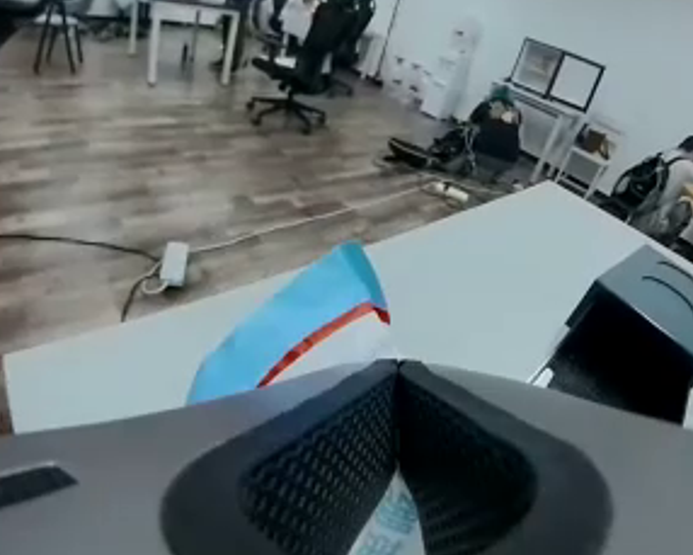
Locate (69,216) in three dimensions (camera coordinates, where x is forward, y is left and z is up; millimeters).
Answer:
(1358, 1155, 189)

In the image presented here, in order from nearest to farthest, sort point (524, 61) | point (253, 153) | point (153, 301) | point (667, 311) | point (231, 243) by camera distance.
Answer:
point (667, 311) < point (153, 301) < point (231, 243) < point (253, 153) < point (524, 61)

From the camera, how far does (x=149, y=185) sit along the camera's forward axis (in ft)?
5.439

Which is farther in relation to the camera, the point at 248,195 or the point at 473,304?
the point at 248,195

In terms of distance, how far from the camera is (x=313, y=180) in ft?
6.781

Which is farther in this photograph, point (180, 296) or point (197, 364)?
point (180, 296)

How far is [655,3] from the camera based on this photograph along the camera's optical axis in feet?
6.375

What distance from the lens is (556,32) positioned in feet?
8.913

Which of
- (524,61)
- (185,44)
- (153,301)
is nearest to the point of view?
(153,301)

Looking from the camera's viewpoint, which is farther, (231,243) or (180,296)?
(231,243)

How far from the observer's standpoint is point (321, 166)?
2.242 metres

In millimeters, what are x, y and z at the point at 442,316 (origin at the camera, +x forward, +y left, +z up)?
(370, -96, -41)

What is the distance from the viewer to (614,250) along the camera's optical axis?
0.582 meters

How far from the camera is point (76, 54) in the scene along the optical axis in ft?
9.111

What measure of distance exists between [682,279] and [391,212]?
1674mm

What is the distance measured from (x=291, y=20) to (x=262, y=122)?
283.2 centimetres

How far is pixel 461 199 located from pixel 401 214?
0.548 m

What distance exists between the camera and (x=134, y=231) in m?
1.417

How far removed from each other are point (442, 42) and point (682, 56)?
2.674 metres

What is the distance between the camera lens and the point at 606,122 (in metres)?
2.698

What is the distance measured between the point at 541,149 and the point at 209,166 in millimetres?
3104

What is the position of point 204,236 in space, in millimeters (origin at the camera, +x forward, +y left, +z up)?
(1499, 590, 153)
